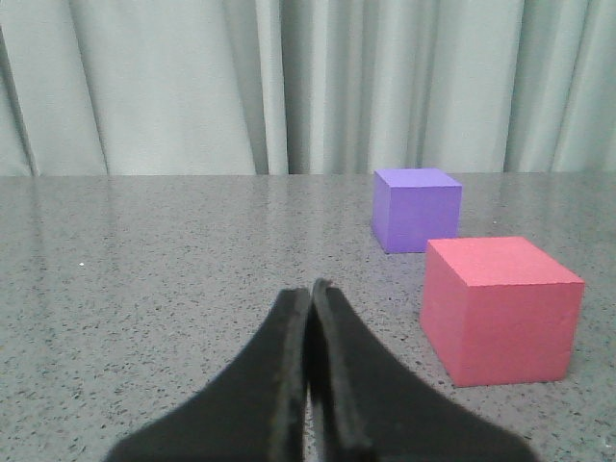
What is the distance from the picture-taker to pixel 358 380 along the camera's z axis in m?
0.07

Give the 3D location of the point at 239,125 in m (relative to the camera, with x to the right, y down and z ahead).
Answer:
(-0.093, -0.112, 0.633)

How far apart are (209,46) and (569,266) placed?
18.39 inches

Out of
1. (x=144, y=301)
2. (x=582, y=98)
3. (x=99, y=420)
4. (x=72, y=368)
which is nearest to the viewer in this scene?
(x=99, y=420)

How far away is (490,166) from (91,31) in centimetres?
55.4

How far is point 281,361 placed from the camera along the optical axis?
8.1cm

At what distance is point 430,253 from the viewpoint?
0.907 ft

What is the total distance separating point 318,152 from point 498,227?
0.28m

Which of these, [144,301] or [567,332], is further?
[144,301]

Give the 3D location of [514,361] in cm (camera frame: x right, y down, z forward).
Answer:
(10.5, 7.8, 24.3)

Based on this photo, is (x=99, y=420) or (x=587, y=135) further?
(x=587, y=135)

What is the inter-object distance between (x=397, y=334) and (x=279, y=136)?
404 mm

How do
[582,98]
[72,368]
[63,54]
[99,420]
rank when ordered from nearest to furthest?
[99,420]
[72,368]
[63,54]
[582,98]

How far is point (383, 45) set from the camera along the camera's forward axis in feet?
2.04

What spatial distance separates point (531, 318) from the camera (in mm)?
235

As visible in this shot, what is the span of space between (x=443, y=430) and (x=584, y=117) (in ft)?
2.36

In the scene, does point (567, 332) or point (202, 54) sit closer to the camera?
point (567, 332)

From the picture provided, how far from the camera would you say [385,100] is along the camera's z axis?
64.0cm

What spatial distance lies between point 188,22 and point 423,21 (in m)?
0.30

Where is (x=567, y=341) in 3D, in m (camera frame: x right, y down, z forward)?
(0.132, 0.067, 0.242)

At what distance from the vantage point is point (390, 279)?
14.06 inches

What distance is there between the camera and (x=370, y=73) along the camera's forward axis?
0.65 meters

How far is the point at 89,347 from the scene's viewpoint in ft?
0.91
